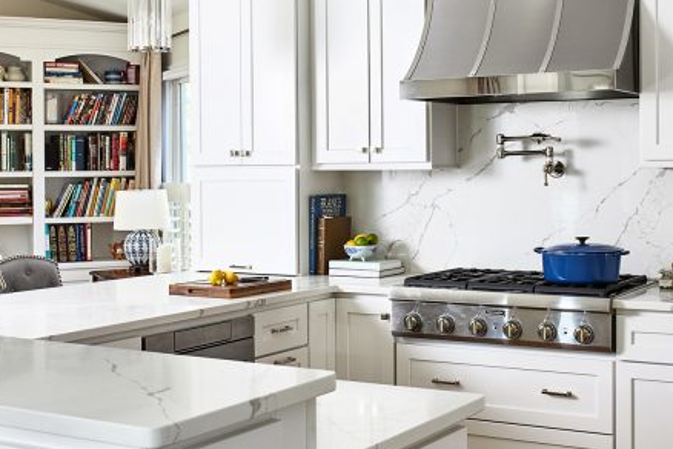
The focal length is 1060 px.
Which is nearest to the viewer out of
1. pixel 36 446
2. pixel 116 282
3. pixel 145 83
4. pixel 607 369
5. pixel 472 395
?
pixel 36 446

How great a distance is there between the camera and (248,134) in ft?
16.5

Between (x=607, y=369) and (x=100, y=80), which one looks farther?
(x=100, y=80)

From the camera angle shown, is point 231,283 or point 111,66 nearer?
point 231,283

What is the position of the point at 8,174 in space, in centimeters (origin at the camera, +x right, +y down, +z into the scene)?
(-238, -37, 780)

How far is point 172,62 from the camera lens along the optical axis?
767 cm

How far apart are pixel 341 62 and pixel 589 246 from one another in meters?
1.45

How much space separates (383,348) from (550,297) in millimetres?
826

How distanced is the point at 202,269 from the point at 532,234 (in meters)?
1.58

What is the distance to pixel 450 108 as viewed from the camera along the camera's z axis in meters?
4.86

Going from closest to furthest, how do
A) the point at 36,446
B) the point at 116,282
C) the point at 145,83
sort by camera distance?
1. the point at 36,446
2. the point at 116,282
3. the point at 145,83

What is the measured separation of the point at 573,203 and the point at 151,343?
1983mm

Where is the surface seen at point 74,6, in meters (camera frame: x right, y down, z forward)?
(-2.05, -1.70, 8.31)

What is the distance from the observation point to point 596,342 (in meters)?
3.98

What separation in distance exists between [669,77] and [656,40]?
6.1 inches

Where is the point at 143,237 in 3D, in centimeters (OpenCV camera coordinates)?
(-132, 9, 732)

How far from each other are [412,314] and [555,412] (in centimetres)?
69

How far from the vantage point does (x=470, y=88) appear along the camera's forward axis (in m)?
4.23

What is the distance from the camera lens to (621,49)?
13.2ft

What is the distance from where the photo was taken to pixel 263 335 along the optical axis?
426 centimetres

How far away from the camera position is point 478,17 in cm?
443

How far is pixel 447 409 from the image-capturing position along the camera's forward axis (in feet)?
6.80

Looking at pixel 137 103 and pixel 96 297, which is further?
pixel 137 103
